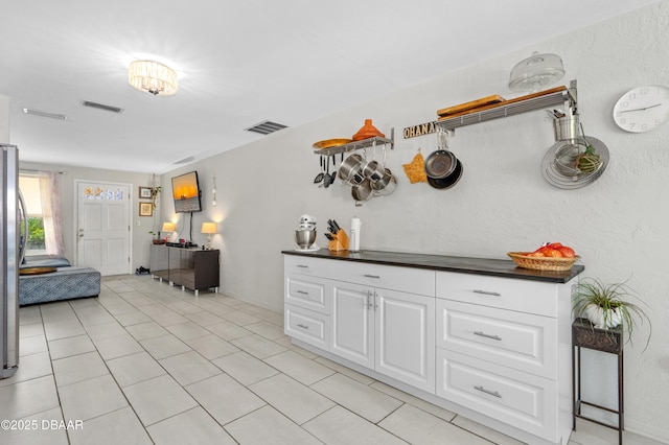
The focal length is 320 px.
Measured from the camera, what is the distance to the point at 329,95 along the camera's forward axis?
121 inches

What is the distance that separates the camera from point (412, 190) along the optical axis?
2789mm

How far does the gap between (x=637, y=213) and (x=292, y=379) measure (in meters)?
2.44

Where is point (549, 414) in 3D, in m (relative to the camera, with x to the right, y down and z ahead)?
(1.08, 0.96, 1.61)

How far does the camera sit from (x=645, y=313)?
1792 mm

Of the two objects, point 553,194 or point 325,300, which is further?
point 325,300

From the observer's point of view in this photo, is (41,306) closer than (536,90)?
No

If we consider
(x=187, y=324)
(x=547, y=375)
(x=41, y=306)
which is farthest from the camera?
(x=41, y=306)

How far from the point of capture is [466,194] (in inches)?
96.7

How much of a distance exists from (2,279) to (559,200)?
13.1ft

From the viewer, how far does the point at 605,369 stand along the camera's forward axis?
6.23ft

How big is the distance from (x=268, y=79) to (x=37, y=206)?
6.51m

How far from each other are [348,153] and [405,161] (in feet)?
2.35

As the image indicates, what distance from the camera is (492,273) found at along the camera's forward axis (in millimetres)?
1756

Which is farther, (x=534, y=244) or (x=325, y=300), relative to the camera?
(x=325, y=300)

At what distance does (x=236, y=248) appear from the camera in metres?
5.07

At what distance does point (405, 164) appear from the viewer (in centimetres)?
285

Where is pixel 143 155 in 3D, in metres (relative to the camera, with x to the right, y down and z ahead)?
(-3.37, -1.19, 5.69)

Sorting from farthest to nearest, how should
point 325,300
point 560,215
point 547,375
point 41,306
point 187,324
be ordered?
point 41,306, point 187,324, point 325,300, point 560,215, point 547,375

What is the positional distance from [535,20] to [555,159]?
2.76 ft

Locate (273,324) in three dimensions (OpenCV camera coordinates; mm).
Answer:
(-717, 1195, 3773)

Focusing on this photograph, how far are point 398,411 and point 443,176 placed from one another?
163 centimetres

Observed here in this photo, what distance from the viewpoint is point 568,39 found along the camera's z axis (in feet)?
6.70
